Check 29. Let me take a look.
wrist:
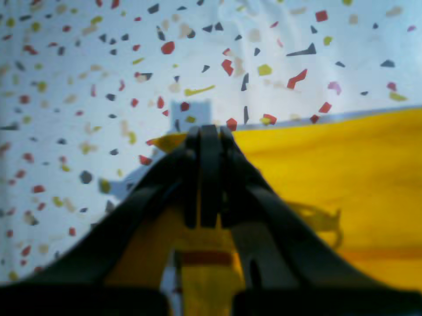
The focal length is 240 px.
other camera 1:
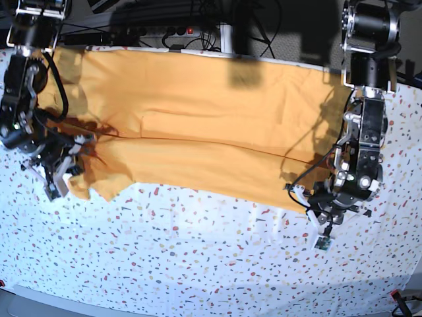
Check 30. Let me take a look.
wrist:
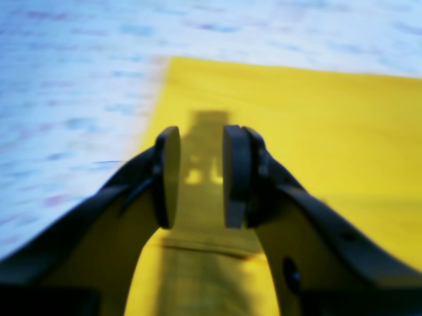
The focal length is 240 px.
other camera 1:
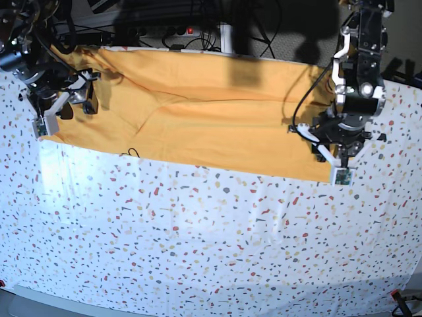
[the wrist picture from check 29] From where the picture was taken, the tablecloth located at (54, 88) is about 26 centimetres away.
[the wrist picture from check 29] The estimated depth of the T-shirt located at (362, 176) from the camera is 19 centimetres.
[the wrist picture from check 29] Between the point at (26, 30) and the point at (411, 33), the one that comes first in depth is the point at (411, 33).
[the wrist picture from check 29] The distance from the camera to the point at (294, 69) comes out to 21 centimetres.
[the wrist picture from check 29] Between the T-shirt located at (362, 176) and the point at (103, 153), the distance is 23 centimetres.
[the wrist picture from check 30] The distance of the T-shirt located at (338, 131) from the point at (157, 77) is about 17 centimetres.
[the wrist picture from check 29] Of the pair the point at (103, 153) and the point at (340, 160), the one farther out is the point at (103, 153).
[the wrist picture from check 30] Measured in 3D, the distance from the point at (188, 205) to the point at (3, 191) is 21 centimetres.
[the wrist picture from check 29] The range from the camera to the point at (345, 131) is 19 centimetres.
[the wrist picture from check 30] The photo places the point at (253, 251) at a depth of 20 centimetres.
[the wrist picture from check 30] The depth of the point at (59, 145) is 25 centimetres.
